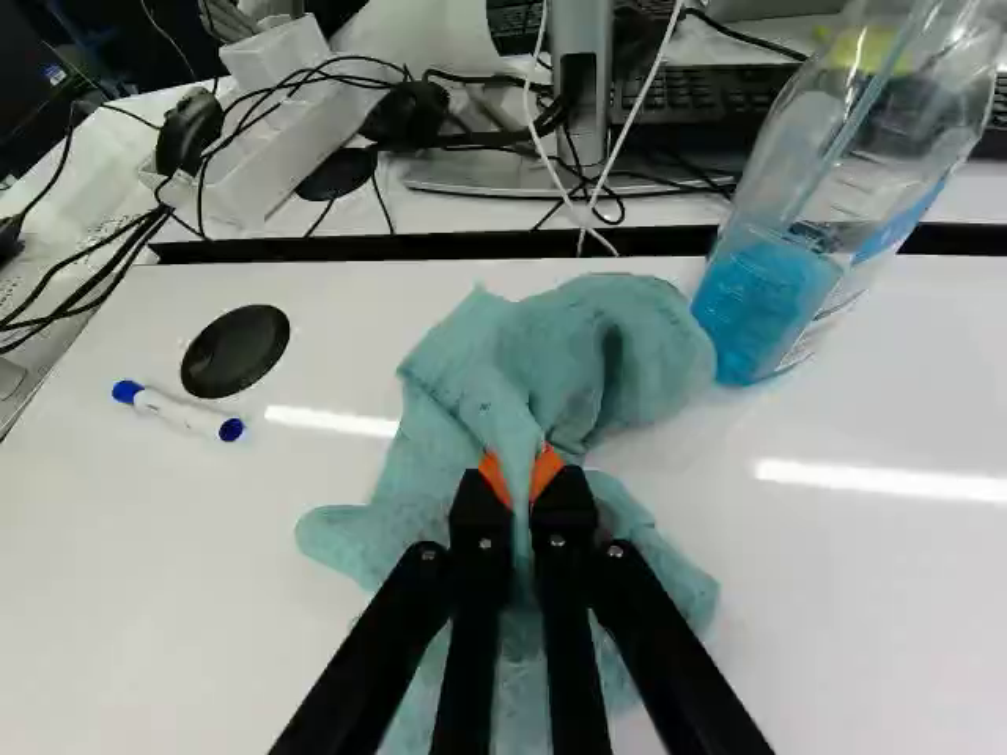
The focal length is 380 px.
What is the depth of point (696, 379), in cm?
19.1
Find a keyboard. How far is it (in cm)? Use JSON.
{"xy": [700, 109], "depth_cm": 29.5}
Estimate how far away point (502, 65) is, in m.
0.415
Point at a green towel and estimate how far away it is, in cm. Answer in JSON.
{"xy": [595, 357], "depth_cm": 17.0}
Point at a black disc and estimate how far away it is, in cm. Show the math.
Position in the image: (239, 346)
Endpoints: (193, 393), (277, 309)
Size in the image = sqrt((277 - 193)**2 + (393 - 309)**2) = 119 px
Real size ~ 8.5 cm
Distance from the camera = focal length * real size / size in the image = 380 * 8.5 / 119 = 27.1 cm
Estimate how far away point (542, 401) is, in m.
0.160
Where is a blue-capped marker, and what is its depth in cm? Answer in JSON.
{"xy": [205, 420], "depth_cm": 24.5}
